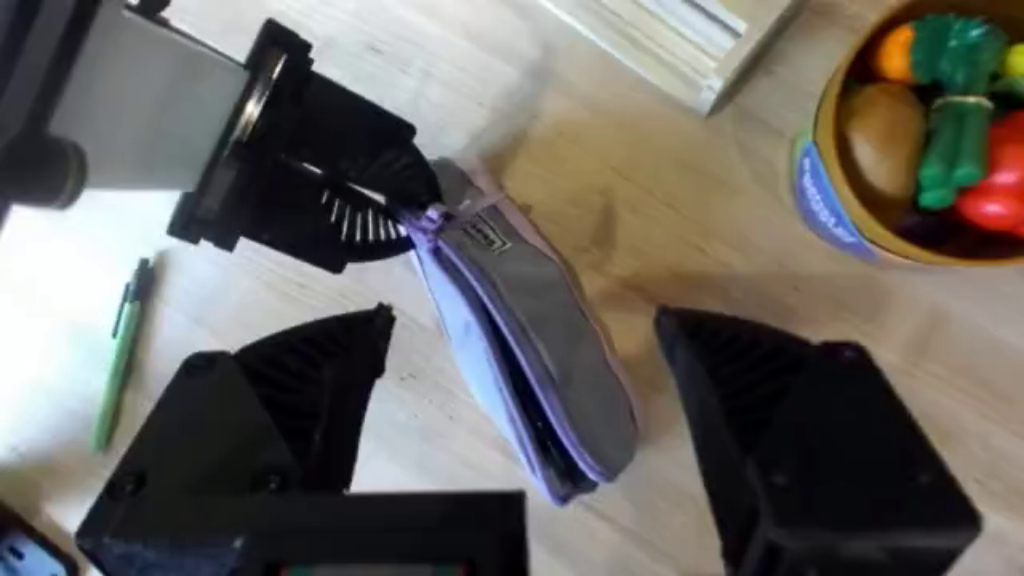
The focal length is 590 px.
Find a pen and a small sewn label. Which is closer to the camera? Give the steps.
Pen: pixel (140, 287), depth ≈ 43.3 cm
Small sewn label: pixel (477, 229), depth ≈ 32.5 cm
Comparison: 32.5 < 43.3
Answer: small sewn label
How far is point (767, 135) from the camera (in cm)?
38.1
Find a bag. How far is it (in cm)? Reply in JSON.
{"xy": [538, 365], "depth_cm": 30.3}
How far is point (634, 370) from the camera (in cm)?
38.4
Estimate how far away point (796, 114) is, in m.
0.38
